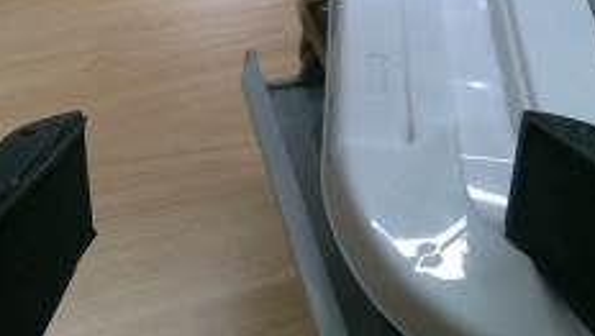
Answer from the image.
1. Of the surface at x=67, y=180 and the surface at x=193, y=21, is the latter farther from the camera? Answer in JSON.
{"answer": true}
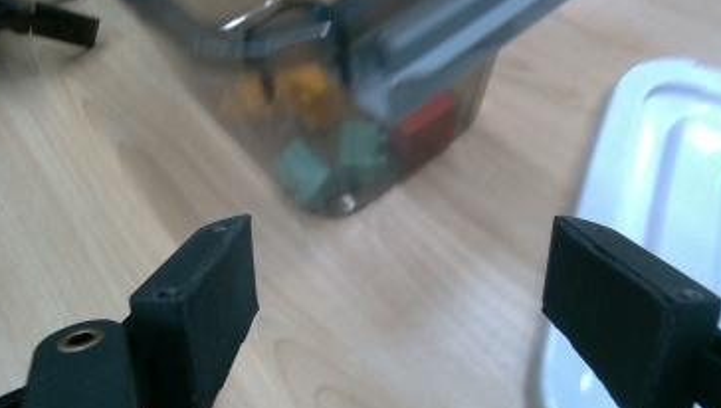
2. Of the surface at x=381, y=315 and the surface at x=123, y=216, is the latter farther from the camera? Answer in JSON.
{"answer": true}
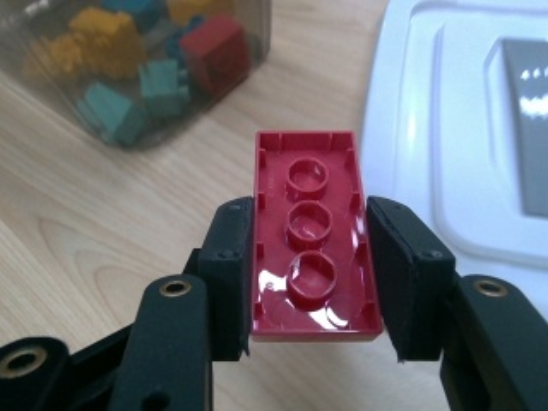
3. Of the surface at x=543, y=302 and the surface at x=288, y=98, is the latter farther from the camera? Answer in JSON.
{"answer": true}
